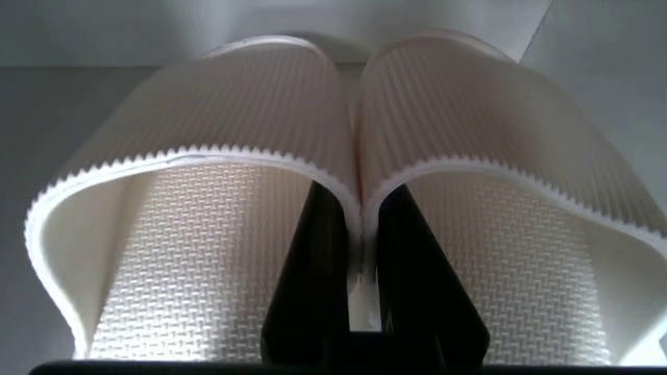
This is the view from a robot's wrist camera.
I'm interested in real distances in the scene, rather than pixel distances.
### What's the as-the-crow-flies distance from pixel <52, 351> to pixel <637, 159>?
The distance is about 349 mm.

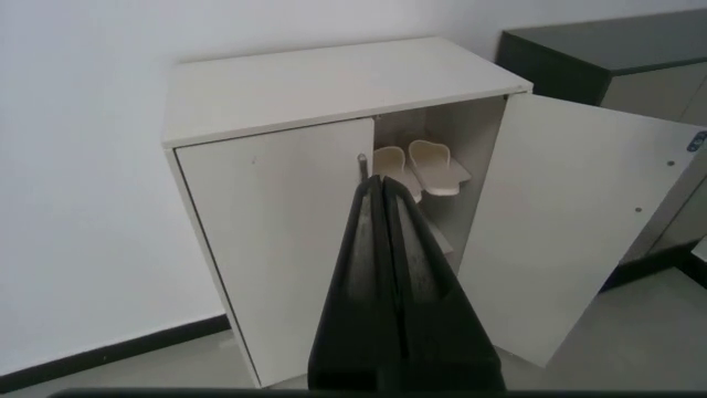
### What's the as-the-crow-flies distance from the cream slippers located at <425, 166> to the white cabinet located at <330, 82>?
The distance is about 265 mm.

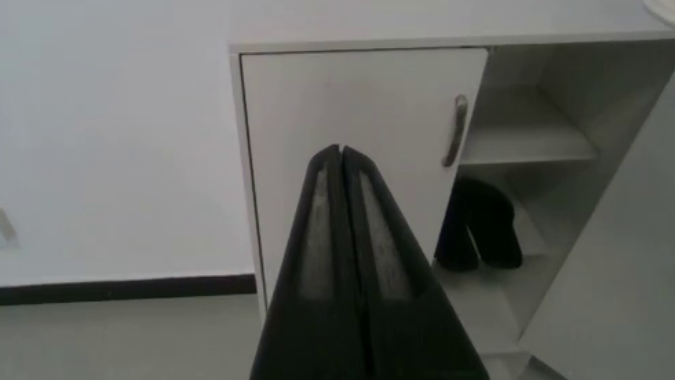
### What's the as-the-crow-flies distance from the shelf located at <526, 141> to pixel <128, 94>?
The distance is about 622 mm.

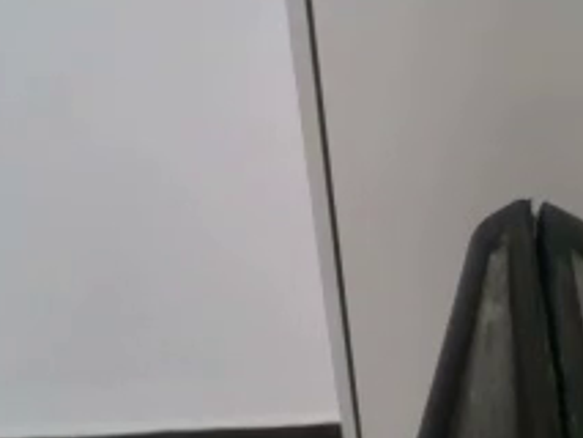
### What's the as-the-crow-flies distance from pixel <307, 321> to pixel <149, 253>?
The distance is about 163 mm.

